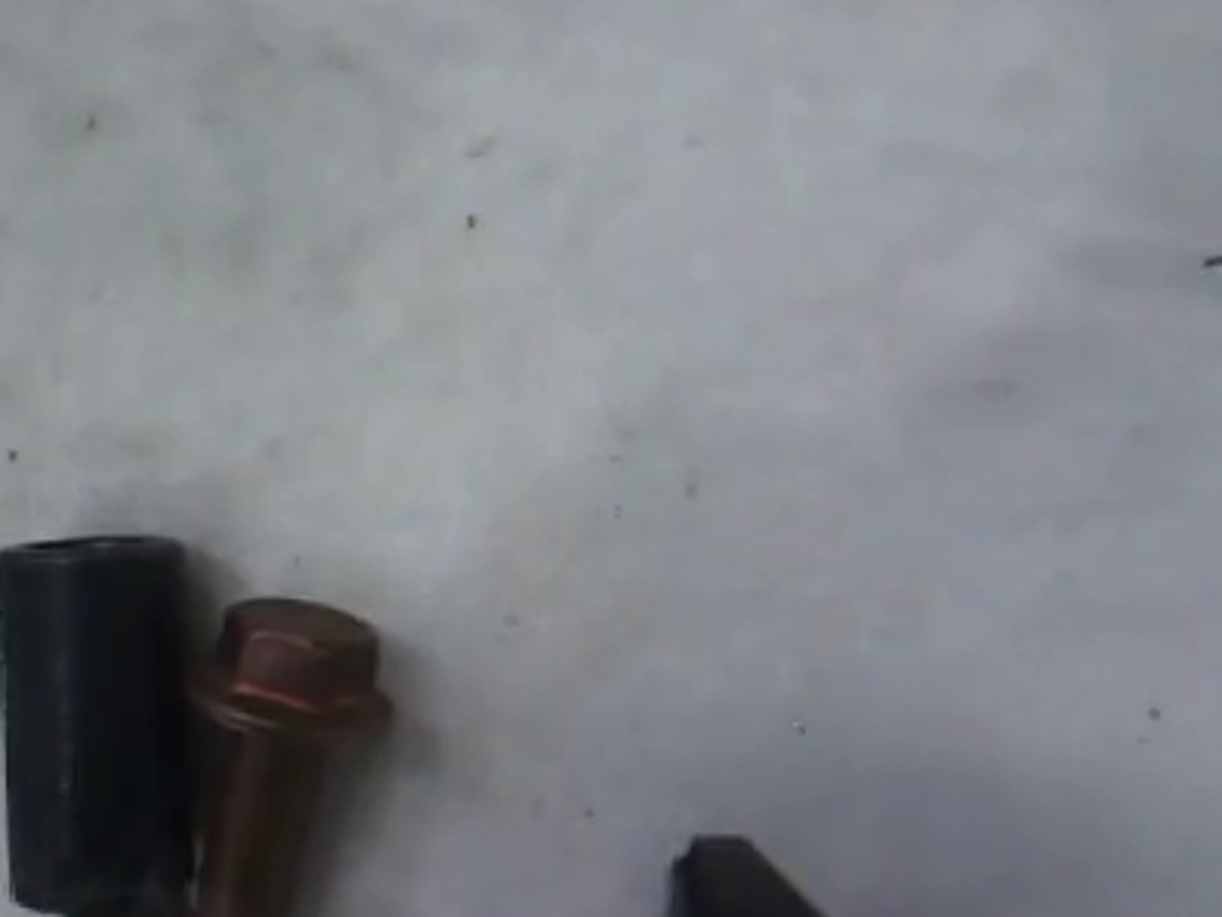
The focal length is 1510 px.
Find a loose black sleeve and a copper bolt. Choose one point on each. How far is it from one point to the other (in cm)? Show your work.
Loose black sleeve: pixel (94, 720), depth ≈ 13.7 cm
Copper bolt: pixel (260, 838), depth ≈ 14.1 cm
Offset in the image plane ≈ 1.9 cm
Depth offset = 14.1 − 13.7 = 0.4 cm
Straight-line distance = √(offset in the image plane² + depth offset²) = √(1.9² + 0.4²) = 1.9 cm
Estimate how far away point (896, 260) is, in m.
0.142
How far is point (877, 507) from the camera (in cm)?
14.4
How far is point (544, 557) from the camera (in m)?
0.147
